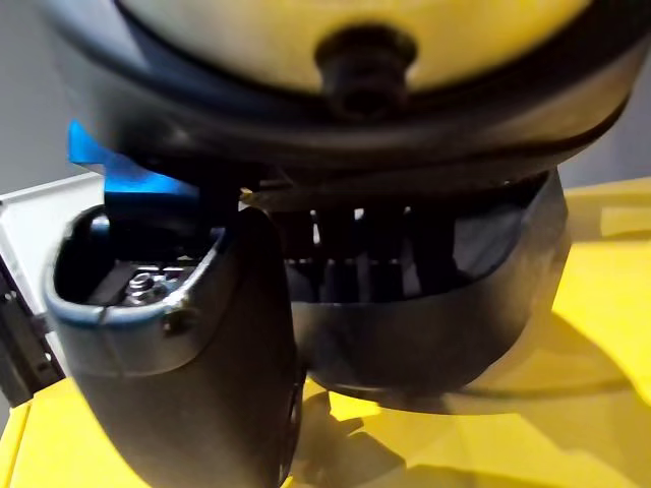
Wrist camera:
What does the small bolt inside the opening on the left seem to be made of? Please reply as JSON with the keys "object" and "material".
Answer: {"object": "small bolt", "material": "metal"}
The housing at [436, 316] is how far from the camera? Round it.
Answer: approx. 0.10 m
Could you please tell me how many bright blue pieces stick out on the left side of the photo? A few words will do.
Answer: Just one piece.
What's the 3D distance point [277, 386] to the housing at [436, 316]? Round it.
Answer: approx. 0.06 m
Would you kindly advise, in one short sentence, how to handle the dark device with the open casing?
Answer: Hold it gently by its smooth outer shell and keep fingers away from the exposed parts inside.
